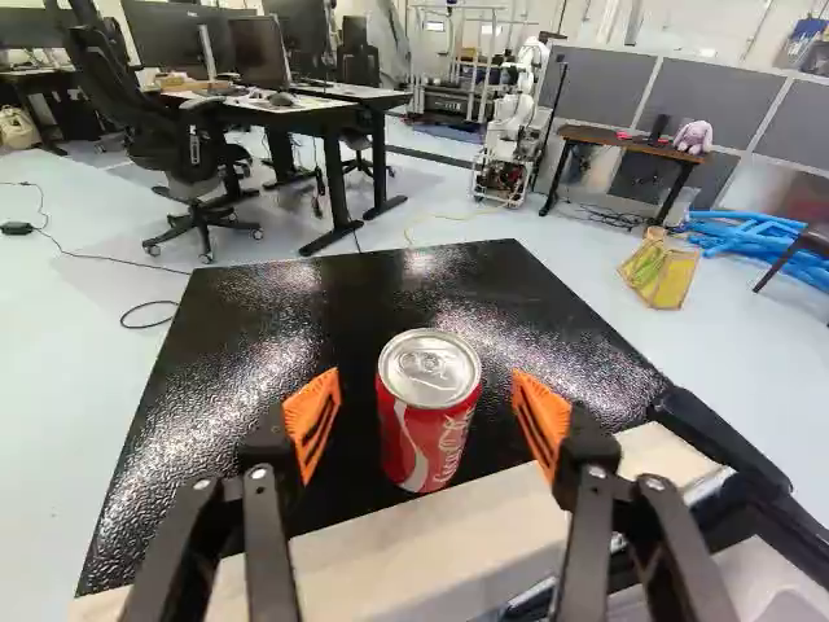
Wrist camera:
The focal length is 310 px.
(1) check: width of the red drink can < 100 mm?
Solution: Yes.
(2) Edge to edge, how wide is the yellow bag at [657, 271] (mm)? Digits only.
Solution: 412
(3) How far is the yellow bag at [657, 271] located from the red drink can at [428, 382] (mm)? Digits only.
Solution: 2146
